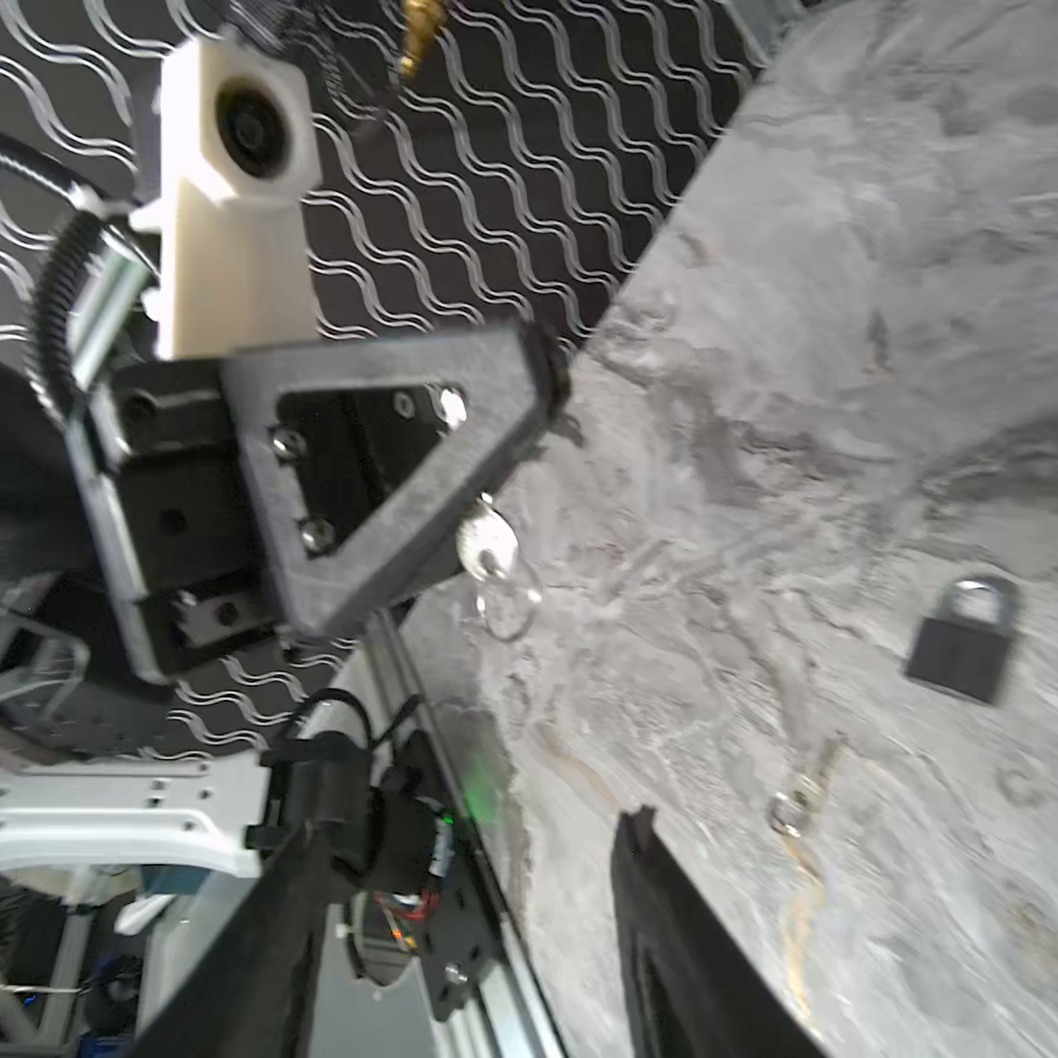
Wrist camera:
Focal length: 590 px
I'd like the distance from the camera to the padlock. Use a full sentence.
The padlock lies at roughly 0.255 metres from the camera.
Let me know the length of the padlock. Use a full sentence.
A ruler laid along the padlock would read about 0.056 metres.
